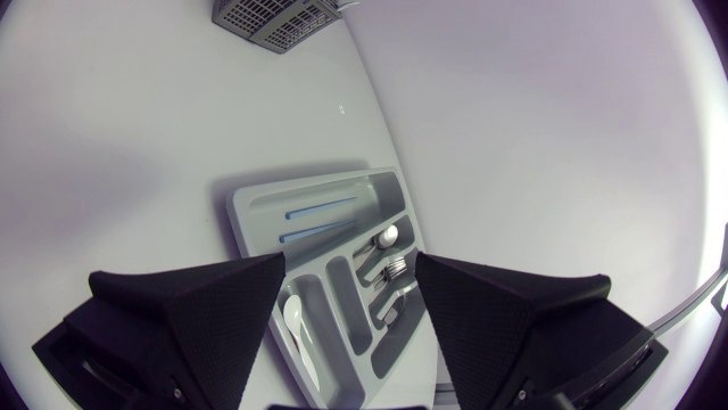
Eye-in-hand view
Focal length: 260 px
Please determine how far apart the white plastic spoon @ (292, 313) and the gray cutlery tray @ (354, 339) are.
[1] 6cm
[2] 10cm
[2]
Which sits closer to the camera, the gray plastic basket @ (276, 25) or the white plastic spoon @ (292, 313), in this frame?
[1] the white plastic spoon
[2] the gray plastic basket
[1]
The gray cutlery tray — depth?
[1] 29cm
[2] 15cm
[1]
